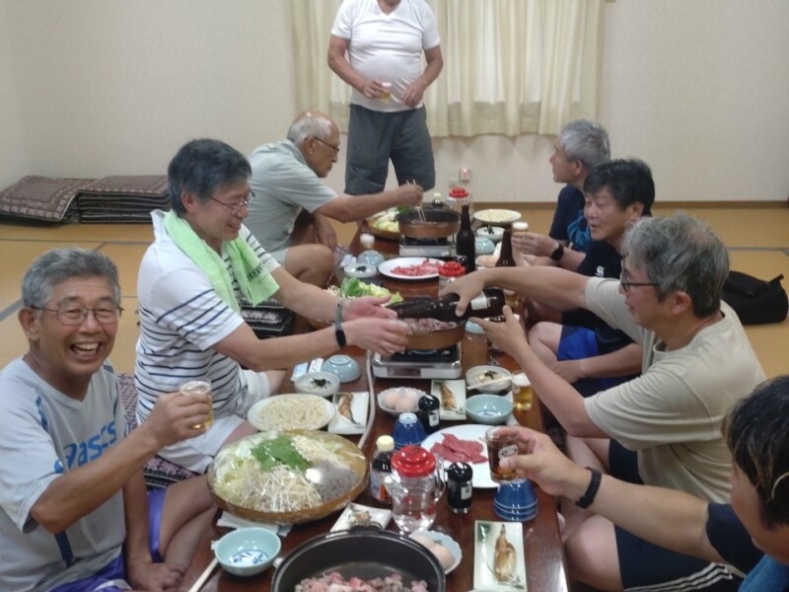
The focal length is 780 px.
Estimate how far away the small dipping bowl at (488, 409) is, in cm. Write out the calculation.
Edges: (465, 406), (512, 412)
Real size: about 12.0 cm
Size in pixels = sqrt((512 - 465)^2 + (412 - 406)^2) = 47 px
Distance = focal length * real size / size in pixels = 780 * 12.0 / 47 = 199.1 cm
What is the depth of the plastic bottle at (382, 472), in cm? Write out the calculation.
Edges: (386, 434), (379, 502)
Real size: about 14.3 cm
Size in pixels = sqrt((386 - 379)^2 + (502 - 434)^2) = 68 px
Distance = focal length * real size / size in pixels = 780 * 14.3 / 68 = 164.0 cm
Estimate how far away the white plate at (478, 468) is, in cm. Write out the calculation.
Edges: (422, 441), (497, 486)
Real size: about 20.7 cm
Size in pixels = sqrt((497 - 422)^2 + (486 - 441)^2) = 87 px
Distance = focal length * real size / size in pixels = 780 * 20.7 / 87 = 185.6 cm
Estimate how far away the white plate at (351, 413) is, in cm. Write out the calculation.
Edges: (347, 392), (347, 435)
Real size: about 10.9 cm
Size in pixels = 435 - 392 = 43 px
Distance = focal length * real size / size in pixels = 780 * 10.9 / 43 = 197.7 cm
